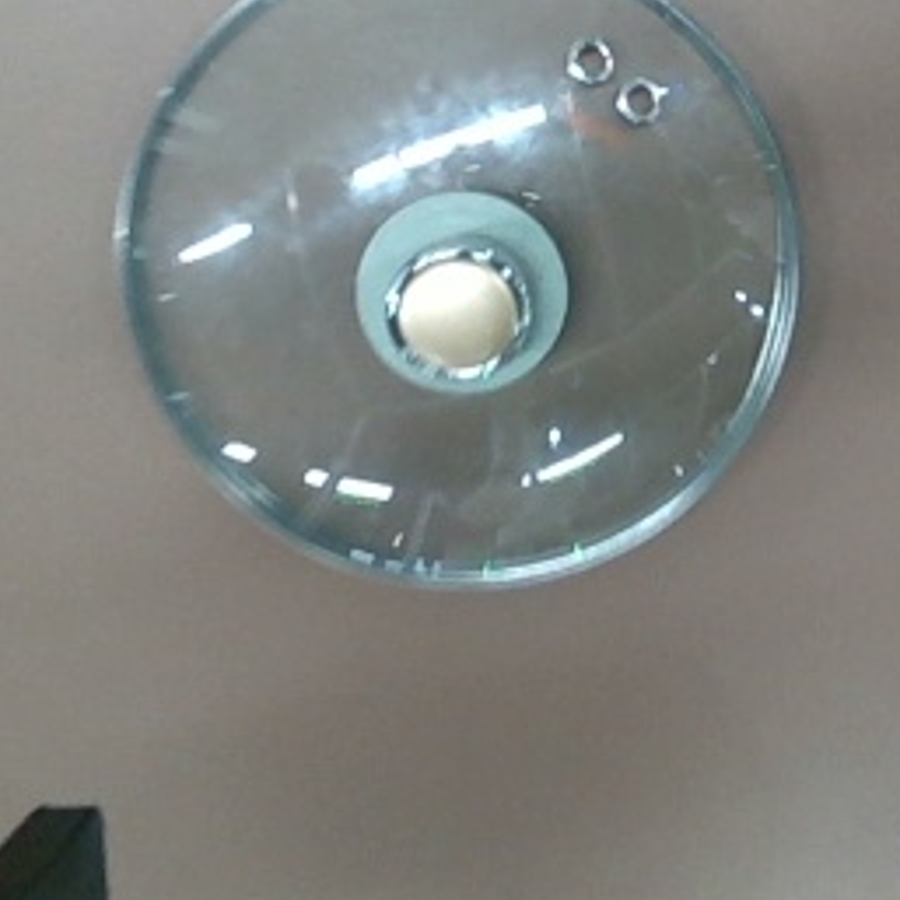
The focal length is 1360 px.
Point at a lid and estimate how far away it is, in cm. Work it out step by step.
Position in the image: (457, 218)
Edges: (120, 257), (796, 257)
Size in pixels = 796 - 120 = 676 px
Physical size: about 23.8 cm
Distance from the camera = focal length * physical size / size in pixels = 1360 * 23.8 / 676 = 47.9 cm
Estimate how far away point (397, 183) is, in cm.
47.2
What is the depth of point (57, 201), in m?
0.47
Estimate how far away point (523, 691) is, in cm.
53.1
